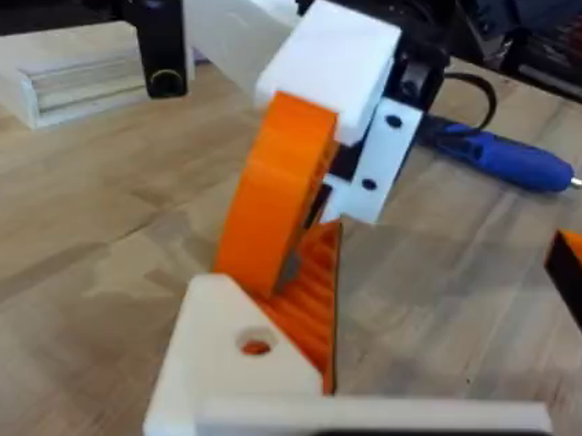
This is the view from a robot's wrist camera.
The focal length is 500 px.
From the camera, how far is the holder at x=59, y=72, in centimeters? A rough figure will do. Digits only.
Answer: 54
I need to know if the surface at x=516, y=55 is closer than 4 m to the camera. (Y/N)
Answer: Y.
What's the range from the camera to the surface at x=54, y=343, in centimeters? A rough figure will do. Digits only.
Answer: 32
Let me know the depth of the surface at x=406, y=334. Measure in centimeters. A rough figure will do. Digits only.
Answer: 37
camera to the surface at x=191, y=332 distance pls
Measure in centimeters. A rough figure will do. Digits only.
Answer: 12
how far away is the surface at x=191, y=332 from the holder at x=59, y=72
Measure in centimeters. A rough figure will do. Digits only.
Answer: 50
